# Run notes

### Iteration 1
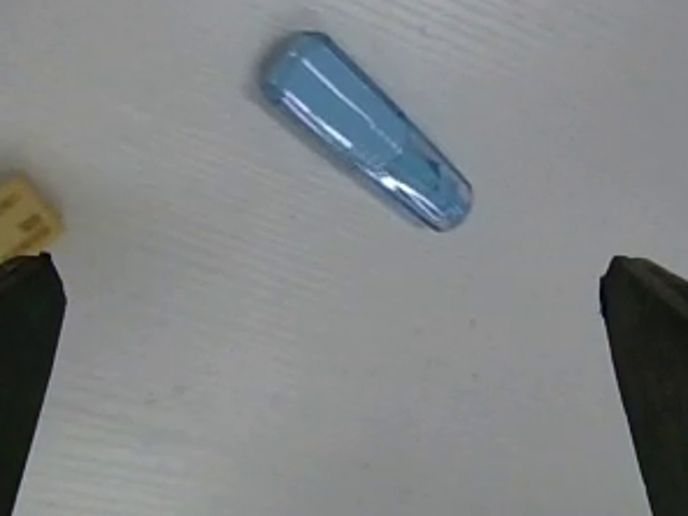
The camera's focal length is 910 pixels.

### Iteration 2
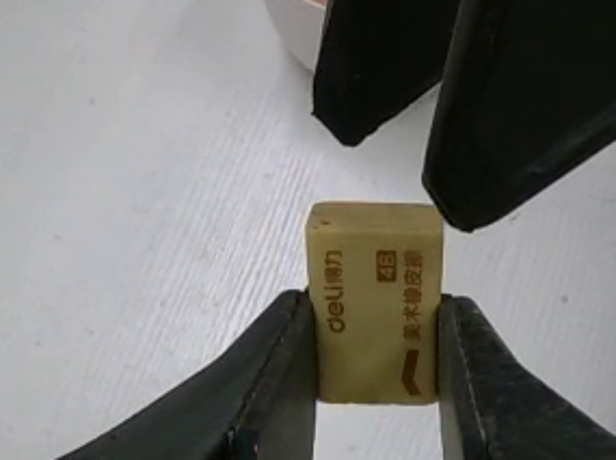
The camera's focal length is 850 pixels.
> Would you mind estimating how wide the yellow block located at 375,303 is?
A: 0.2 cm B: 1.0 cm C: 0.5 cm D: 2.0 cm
D: 2.0 cm
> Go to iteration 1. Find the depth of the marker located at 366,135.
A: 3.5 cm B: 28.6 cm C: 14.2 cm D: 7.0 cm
B: 28.6 cm
